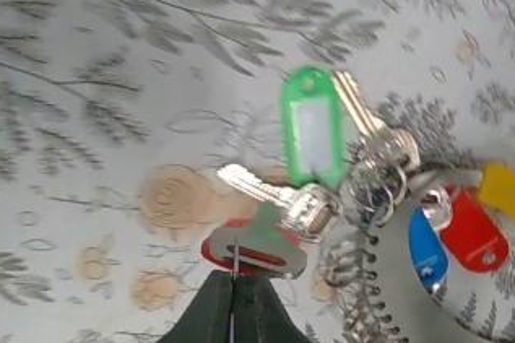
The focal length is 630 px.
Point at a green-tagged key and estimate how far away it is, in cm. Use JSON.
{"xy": [312, 112], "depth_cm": 24.6}
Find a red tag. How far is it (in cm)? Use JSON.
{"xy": [475, 241], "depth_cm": 27.4}
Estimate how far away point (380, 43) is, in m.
0.245
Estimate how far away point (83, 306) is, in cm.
25.1
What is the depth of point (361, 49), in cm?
24.4
